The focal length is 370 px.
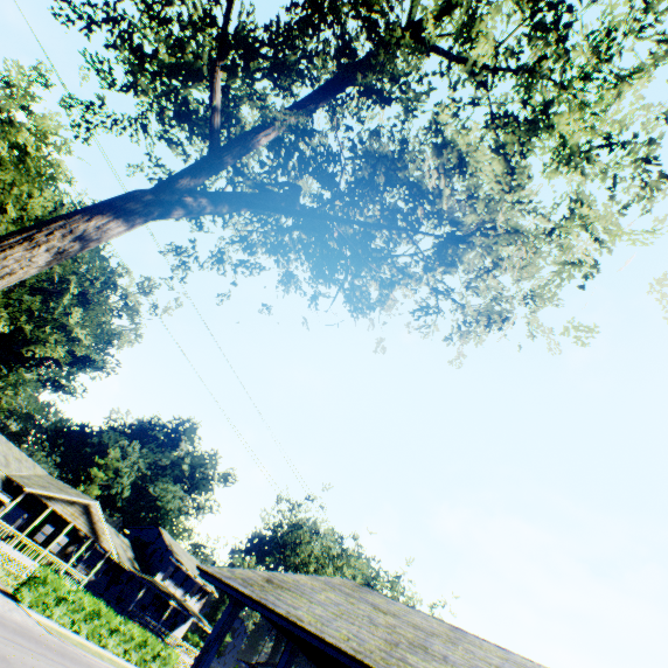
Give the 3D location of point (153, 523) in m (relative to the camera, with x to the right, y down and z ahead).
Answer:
(-31.35, 32.89, 63.60)

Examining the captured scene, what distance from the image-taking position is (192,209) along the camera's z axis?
5975mm

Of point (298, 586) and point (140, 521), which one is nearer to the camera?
point (298, 586)

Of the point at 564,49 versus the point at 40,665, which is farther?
the point at 40,665

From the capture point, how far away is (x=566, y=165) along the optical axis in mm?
6469

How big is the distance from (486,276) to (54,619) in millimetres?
30319

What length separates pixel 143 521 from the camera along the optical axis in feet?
206

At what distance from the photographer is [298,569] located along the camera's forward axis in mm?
42848

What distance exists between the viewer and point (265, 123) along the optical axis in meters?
5.68

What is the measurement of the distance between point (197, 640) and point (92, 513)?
163ft

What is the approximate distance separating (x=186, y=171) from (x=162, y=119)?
7451 millimetres

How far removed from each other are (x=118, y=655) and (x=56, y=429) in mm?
54262

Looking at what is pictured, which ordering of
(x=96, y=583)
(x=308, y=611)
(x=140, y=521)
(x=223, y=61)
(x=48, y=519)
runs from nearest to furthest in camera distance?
(x=223, y=61) < (x=308, y=611) < (x=48, y=519) < (x=96, y=583) < (x=140, y=521)

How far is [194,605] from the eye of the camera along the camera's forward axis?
50.3 meters

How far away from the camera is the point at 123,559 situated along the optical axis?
4167cm

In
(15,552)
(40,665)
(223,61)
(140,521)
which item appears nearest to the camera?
(223,61)

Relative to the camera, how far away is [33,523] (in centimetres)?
2920

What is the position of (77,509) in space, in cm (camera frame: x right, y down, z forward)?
(-2227, 1524, 3177)

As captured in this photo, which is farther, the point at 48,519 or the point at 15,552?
the point at 48,519

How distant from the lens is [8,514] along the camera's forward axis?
30881 millimetres

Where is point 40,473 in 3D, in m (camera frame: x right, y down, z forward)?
(-29.33, 13.91, 36.54)

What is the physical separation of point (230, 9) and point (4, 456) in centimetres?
4197

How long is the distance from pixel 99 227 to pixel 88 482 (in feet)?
207
